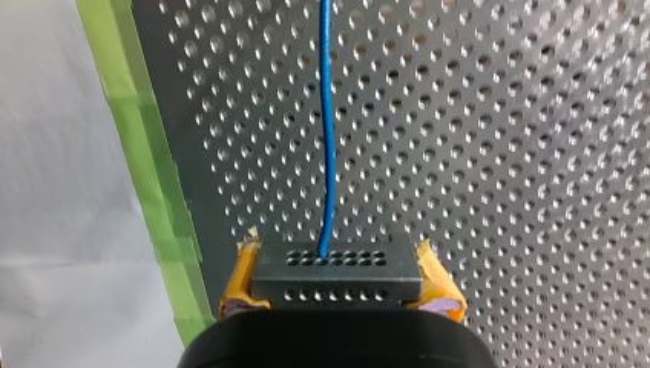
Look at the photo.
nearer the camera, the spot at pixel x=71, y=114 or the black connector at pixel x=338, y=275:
black connector at pixel x=338, y=275
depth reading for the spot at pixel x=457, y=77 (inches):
12.5
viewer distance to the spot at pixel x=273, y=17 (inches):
12.4
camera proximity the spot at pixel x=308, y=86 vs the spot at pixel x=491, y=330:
spot at pixel x=308, y=86
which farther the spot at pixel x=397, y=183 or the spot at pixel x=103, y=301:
spot at pixel x=103, y=301
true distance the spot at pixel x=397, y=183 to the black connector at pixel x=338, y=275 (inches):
10.1
